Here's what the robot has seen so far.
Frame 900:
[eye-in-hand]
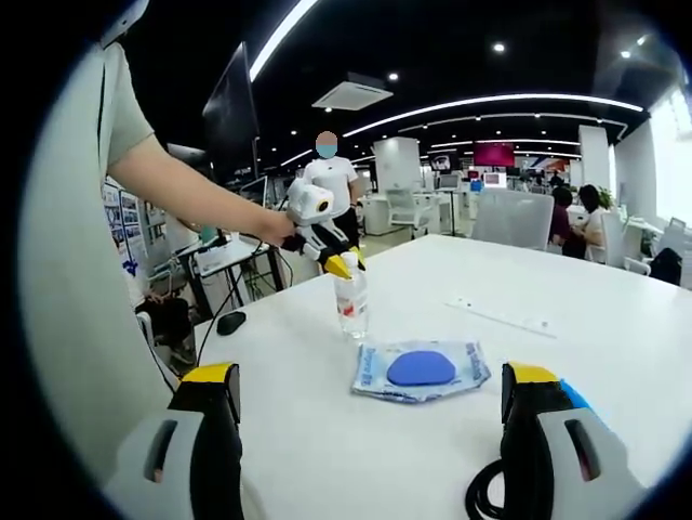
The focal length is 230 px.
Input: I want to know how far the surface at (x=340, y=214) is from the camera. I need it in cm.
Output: It's about 190 centimeters away.
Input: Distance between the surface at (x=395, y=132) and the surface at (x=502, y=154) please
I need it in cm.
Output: Roughly 327 centimeters in a straight line.
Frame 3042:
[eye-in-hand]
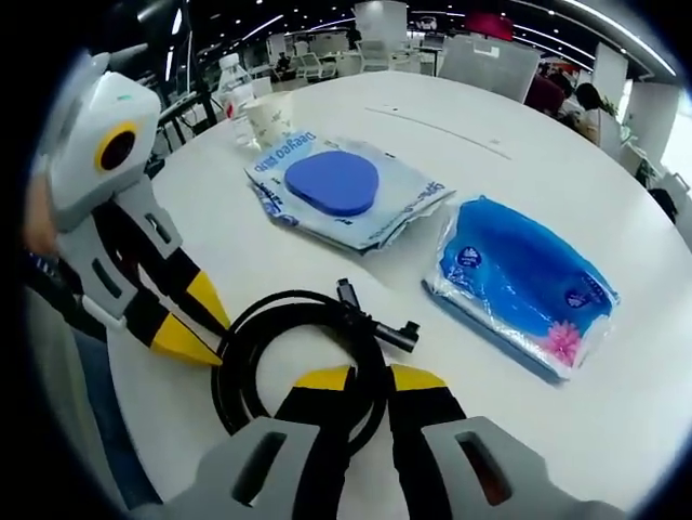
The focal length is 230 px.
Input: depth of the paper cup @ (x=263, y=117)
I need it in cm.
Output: It's 24 centimeters away.
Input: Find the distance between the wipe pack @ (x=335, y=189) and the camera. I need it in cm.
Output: Estimated at 20 centimeters.
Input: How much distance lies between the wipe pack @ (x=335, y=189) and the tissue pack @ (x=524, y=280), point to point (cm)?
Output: ~17 centimeters
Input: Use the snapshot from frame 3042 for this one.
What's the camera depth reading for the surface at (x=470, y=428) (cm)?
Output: It's about 5 centimeters away.
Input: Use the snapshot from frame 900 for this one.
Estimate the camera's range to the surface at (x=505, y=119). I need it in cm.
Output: Close to 368 centimeters.
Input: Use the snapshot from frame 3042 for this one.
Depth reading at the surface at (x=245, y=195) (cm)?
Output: I'd estimate 24 centimeters.
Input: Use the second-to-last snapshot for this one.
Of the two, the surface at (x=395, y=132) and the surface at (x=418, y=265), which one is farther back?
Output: The surface at (x=395, y=132) is the more distant one.
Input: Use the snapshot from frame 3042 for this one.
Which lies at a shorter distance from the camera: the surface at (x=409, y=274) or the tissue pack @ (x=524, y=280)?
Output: That would be the tissue pack @ (x=524, y=280).
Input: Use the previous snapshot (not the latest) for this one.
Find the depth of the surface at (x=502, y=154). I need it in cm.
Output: Close to 246 centimeters.
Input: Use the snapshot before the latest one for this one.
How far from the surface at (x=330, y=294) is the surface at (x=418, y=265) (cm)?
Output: approx 34 centimeters
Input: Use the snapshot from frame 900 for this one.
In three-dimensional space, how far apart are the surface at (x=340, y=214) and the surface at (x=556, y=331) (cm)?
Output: That's roughly 176 centimeters.
